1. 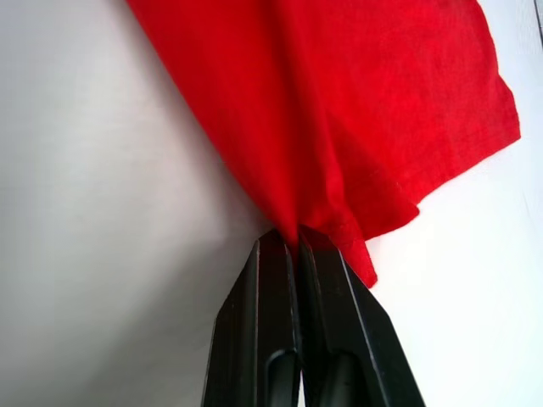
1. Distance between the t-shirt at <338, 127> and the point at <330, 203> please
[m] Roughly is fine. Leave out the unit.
0.03
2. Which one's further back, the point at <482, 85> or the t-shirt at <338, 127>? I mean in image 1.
point at <482, 85>
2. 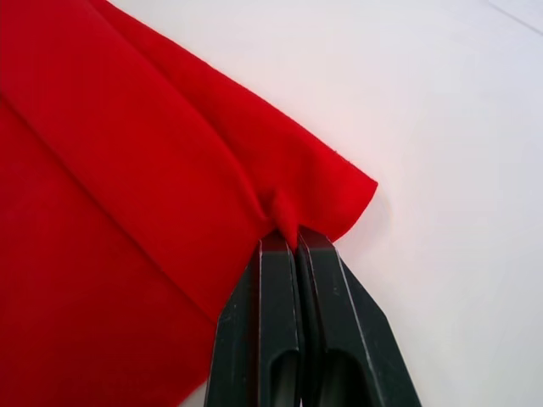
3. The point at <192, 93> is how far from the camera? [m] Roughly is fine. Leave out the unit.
0.12
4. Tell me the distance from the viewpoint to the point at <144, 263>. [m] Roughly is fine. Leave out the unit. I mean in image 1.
0.08
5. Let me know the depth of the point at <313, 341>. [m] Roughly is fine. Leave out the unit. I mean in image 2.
0.06
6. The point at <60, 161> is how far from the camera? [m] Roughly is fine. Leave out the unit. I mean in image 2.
0.12
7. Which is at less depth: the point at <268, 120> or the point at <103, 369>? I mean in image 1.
point at <103, 369>
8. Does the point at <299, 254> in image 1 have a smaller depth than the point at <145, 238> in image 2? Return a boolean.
True
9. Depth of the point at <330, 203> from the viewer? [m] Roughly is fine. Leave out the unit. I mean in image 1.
0.10
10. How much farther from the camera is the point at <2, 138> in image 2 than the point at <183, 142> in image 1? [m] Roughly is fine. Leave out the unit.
0.03
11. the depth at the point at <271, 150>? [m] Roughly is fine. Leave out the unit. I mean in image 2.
0.11
